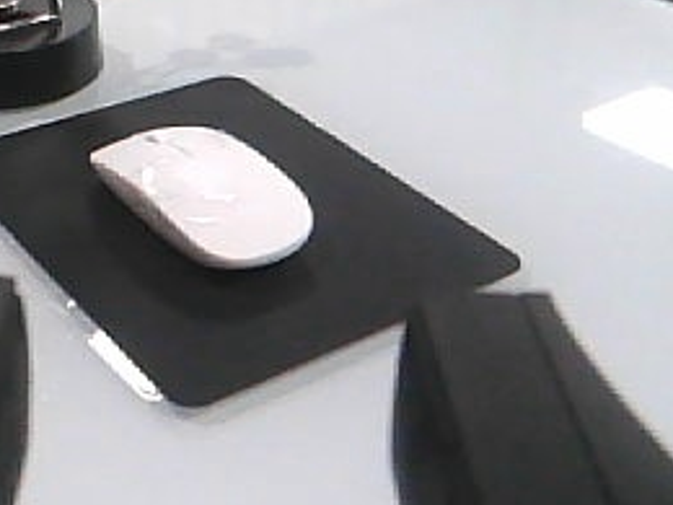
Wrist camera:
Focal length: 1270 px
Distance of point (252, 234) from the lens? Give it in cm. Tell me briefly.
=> About 48.7 cm.
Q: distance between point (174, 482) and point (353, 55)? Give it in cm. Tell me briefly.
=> Just about 33.2 cm.
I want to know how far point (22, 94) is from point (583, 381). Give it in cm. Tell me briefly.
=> approx 53.0 cm
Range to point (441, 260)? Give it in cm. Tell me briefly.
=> Roughly 51.1 cm from the viewpoint.
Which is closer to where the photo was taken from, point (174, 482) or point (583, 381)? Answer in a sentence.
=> Point (583, 381) is closer.
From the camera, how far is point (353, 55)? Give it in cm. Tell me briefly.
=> Estimated at 67.8 cm.
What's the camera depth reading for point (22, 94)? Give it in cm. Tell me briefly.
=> About 59.7 cm from the camera.
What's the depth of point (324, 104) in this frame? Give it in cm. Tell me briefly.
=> 62.6 cm, roughly.
